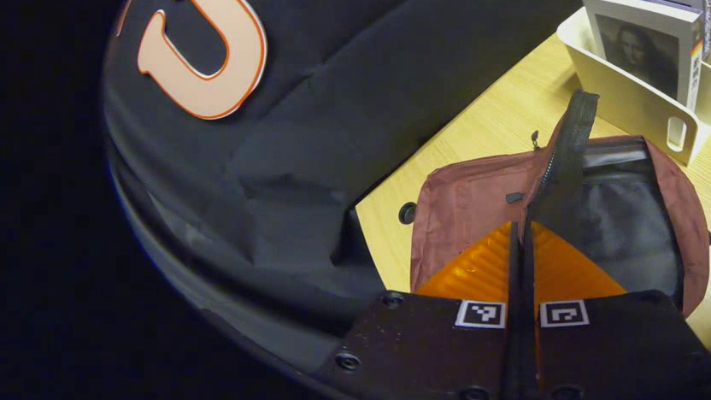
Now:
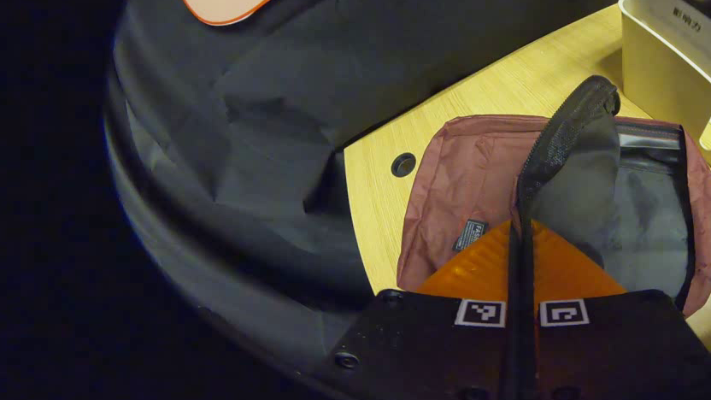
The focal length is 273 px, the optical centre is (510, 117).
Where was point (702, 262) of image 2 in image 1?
[690, 262]
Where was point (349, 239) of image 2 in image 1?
[376, 282]
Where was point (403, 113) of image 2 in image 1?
[399, 167]
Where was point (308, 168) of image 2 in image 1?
[327, 228]
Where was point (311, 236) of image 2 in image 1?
[343, 283]
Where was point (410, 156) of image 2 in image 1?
[413, 204]
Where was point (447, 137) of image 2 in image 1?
[432, 187]
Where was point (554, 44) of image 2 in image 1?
[523, 75]
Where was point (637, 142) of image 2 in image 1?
[601, 160]
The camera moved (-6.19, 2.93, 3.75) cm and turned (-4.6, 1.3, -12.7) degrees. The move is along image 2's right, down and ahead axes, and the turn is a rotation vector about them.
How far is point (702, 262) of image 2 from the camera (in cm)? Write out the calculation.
Match in image 1: (690, 262)
Lens distortion: too large to triangulate
Depth ~ 21.6 cm
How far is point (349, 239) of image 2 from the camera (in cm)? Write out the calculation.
Match in image 1: (376, 282)
Lens distortion: too large to triangulate
Depth ~ 46.2 cm
